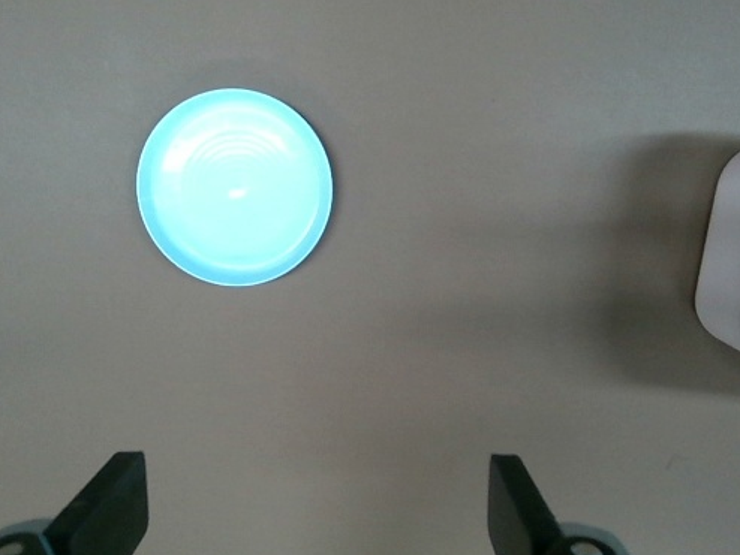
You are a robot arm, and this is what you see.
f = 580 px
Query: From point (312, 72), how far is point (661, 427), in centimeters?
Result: ~50.4cm.
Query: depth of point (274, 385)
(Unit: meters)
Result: ~0.595m.
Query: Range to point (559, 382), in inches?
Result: ~23.6in.
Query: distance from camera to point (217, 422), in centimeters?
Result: ~60.1cm.
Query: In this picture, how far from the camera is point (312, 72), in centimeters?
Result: ~54.3cm.
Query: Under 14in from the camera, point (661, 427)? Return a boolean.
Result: False
